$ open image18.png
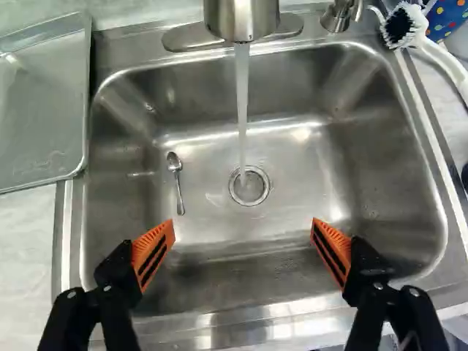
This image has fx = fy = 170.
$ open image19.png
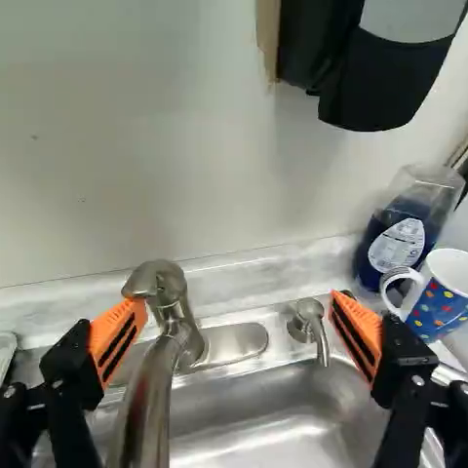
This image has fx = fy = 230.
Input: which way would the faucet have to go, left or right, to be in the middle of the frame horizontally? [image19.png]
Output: Right.
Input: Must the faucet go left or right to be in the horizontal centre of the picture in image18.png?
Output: Left.
